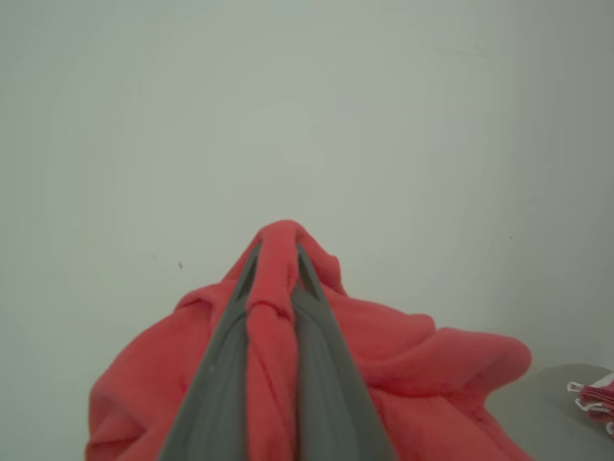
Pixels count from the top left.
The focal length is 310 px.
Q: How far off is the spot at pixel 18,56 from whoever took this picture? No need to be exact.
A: It's roughly 29 centimeters from the lens.
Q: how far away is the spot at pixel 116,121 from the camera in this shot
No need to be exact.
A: It's about 32 centimeters away.
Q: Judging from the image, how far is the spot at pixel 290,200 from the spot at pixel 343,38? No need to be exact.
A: roughly 26 centimeters
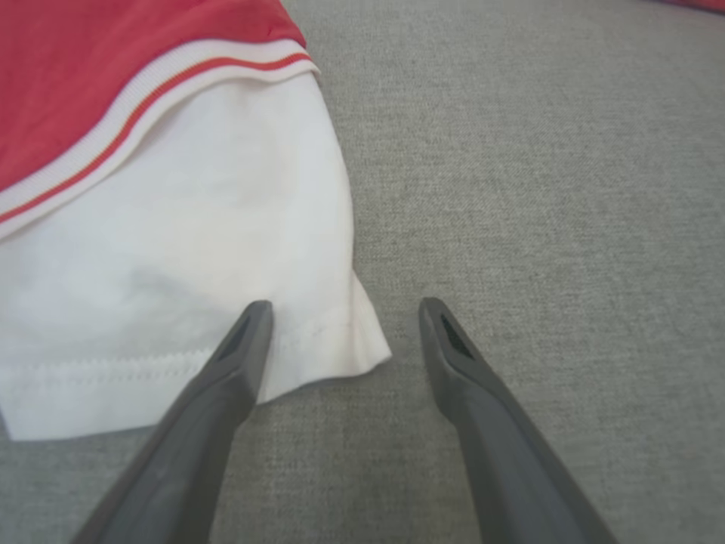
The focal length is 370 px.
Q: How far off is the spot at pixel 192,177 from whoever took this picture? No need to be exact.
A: It's roughly 12 centimeters from the lens.
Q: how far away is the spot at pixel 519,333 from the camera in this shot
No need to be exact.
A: It's about 10 centimeters away.
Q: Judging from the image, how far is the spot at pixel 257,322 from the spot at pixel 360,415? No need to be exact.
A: roughly 4 centimeters
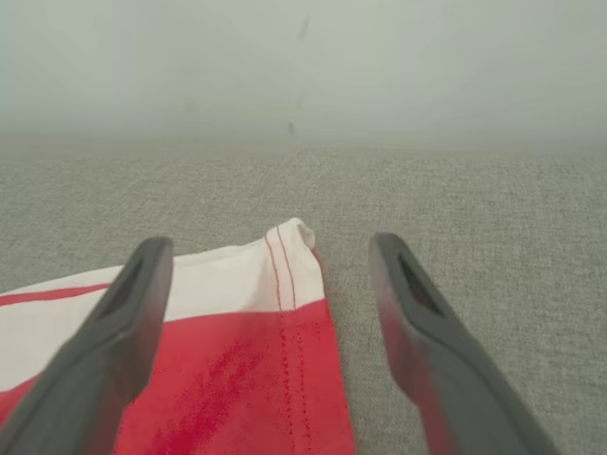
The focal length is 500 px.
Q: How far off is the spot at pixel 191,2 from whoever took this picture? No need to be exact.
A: It's roughly 36 centimeters from the lens.
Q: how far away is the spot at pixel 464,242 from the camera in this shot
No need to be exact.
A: It's about 20 centimeters away.
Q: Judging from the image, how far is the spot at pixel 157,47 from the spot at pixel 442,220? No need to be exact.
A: roughly 29 centimeters
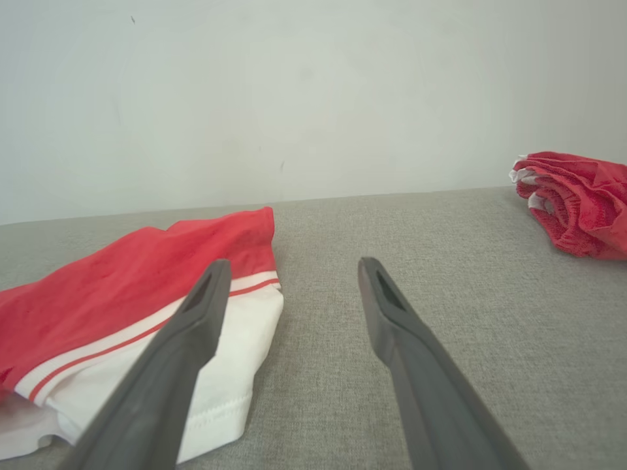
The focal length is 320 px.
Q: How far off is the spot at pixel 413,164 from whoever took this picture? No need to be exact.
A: It's roughly 54 centimeters from the lens.
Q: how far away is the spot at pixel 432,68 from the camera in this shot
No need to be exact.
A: It's about 47 centimeters away.
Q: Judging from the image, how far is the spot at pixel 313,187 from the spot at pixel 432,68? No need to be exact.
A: roughly 25 centimeters
